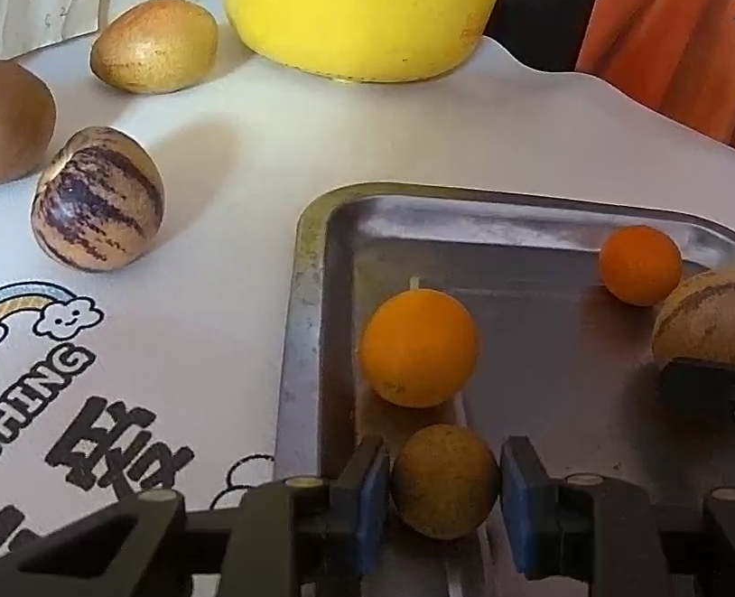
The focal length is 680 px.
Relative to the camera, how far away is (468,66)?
17.77 inches

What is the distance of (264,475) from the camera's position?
6.75 inches

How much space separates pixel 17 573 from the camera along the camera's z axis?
67 mm

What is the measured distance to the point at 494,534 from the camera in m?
0.17

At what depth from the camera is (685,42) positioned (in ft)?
2.10

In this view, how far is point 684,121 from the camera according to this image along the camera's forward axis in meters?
0.69

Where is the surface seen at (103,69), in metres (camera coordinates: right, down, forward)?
(-0.148, -0.124, 0.334)

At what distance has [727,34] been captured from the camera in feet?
2.02

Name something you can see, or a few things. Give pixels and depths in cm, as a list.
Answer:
- larger orange (419, 349): 18.3 cm
- shallow metal tray (309, 297): 21.4 cm
- smaller orange (640, 265): 23.8 cm
- tan oval fruit (155, 44): 32.7 cm
- small rough brown fruit (444, 482): 14.7 cm
- desk (223, 171): 29.3 cm

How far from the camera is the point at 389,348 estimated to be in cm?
18.5

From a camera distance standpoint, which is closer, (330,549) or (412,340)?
(330,549)

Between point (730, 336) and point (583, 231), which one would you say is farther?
point (583, 231)

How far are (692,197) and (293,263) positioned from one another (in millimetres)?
248

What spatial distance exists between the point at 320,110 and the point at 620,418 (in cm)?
23.7

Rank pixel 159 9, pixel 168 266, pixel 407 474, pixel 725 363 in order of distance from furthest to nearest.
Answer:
pixel 159 9
pixel 168 266
pixel 725 363
pixel 407 474

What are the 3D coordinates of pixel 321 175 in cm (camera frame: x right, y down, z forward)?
(-2.1, -5.6, 30.3)

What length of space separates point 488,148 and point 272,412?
219 mm

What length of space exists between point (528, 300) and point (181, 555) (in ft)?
0.60
